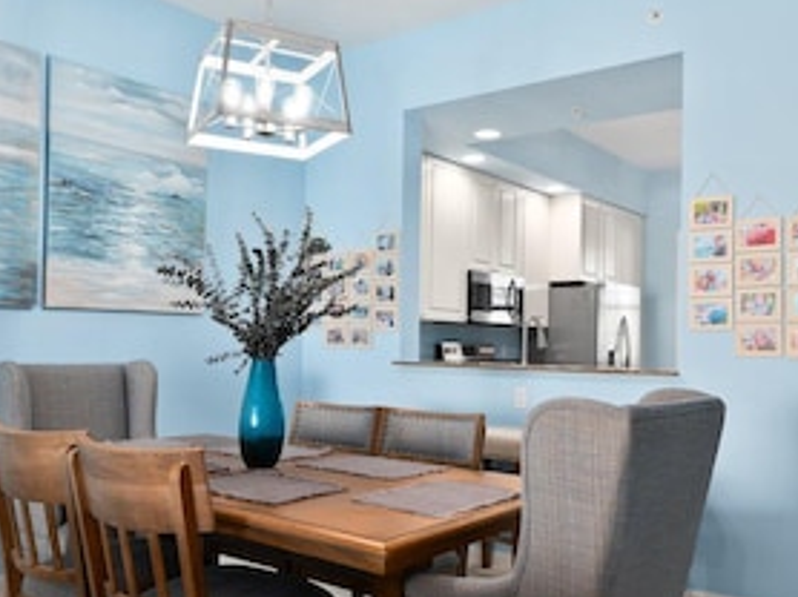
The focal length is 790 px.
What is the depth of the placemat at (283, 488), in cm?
218.2
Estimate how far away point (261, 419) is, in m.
2.48
